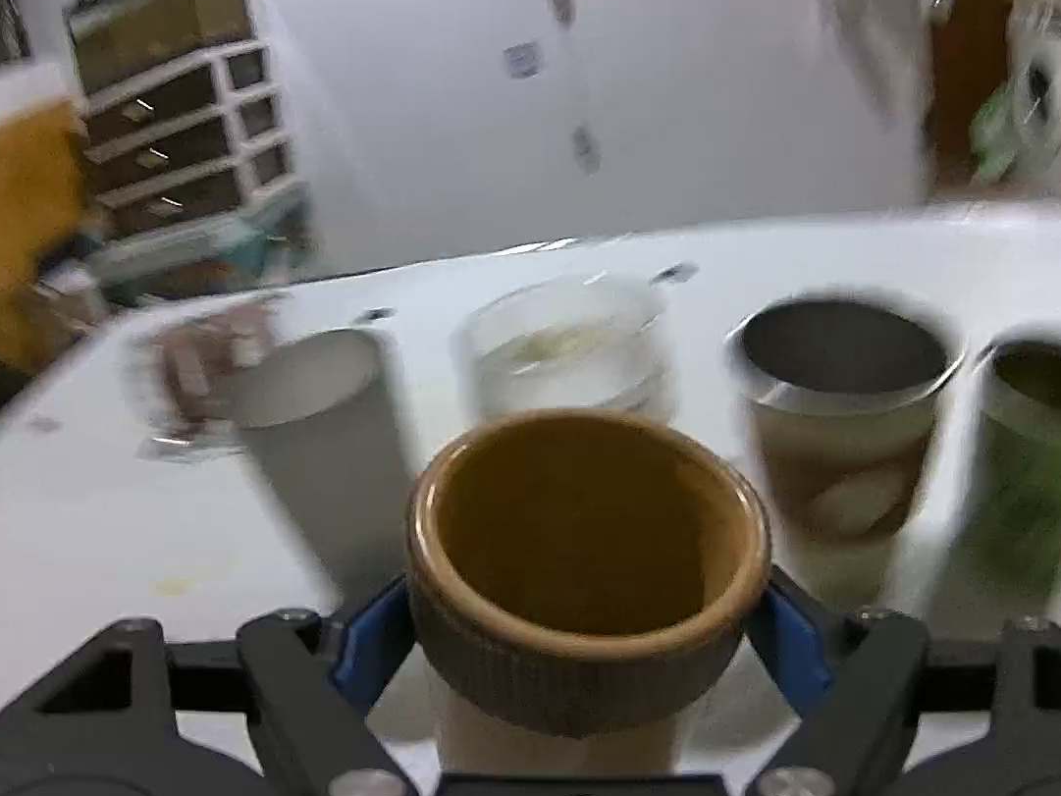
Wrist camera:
What is the longest measurement of the beige cup located at (x=858, y=370)? A rough figure will do. Spell it out.
Ten centimetres

Distance of the beige cup located at (x=858, y=370) from the lens? A rough figure will do. Spell it out.
Twenty-seven centimetres

